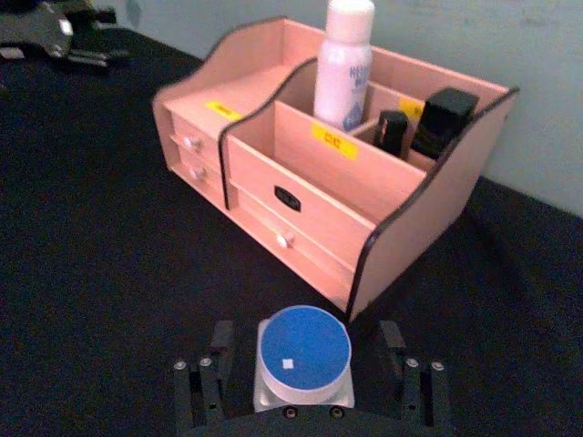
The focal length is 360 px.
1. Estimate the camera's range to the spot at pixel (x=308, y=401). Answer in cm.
Around 19.4 centimeters.
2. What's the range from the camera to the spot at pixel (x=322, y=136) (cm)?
Depth: 30.6 centimeters.
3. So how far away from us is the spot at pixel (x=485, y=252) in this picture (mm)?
Somewhere near 338 millimeters.
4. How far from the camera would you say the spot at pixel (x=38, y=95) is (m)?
It's about 0.565 meters away.
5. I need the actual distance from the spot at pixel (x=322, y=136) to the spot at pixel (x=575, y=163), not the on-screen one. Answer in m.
Roughly 0.275 meters in a straight line.
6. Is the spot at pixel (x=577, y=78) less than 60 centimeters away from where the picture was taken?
Yes
